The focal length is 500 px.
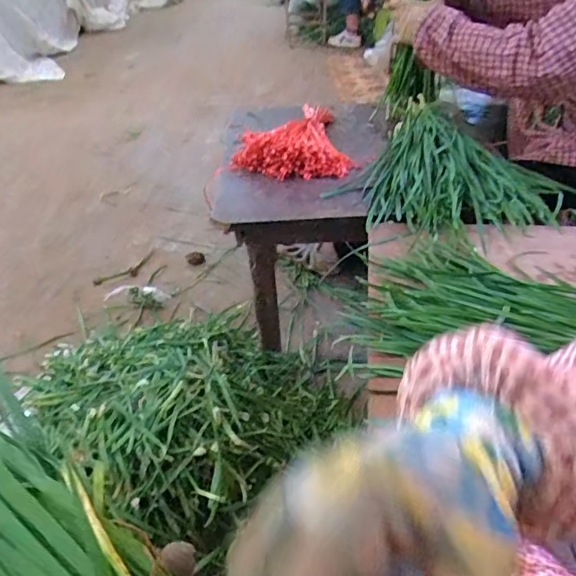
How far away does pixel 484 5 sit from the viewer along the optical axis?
1.05 meters

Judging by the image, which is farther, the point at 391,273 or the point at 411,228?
the point at 411,228

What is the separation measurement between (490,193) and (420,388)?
0.65m

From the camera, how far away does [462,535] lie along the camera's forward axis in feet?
0.57

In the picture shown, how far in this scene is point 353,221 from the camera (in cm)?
83.2

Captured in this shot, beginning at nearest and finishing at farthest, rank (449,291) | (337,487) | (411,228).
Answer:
(337,487) < (449,291) < (411,228)

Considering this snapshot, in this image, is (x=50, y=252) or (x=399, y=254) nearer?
(x=399, y=254)

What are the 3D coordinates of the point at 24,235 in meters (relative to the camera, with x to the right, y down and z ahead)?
(-0.837, -0.167, 1.581)

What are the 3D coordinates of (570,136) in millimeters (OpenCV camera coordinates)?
(591, -318, 1045)

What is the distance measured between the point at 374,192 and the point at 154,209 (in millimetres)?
893

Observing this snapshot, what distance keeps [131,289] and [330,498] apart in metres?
1.14

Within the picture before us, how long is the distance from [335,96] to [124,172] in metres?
1.08

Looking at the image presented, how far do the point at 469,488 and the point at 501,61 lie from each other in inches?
34.65

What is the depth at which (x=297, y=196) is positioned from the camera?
0.88m

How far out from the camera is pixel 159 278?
51.72 inches

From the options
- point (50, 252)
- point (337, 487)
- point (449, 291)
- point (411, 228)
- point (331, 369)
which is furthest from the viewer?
point (50, 252)

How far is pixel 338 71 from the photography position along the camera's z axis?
2.48 metres

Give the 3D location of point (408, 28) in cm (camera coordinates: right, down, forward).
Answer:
(22.9, -49.1, 94.5)

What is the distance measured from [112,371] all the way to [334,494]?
71.8 cm

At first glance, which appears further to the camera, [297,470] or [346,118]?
[346,118]

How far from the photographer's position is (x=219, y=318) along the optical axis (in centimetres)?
118.9

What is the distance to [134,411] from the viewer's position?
76.1 cm

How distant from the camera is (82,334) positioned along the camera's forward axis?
118.9 centimetres
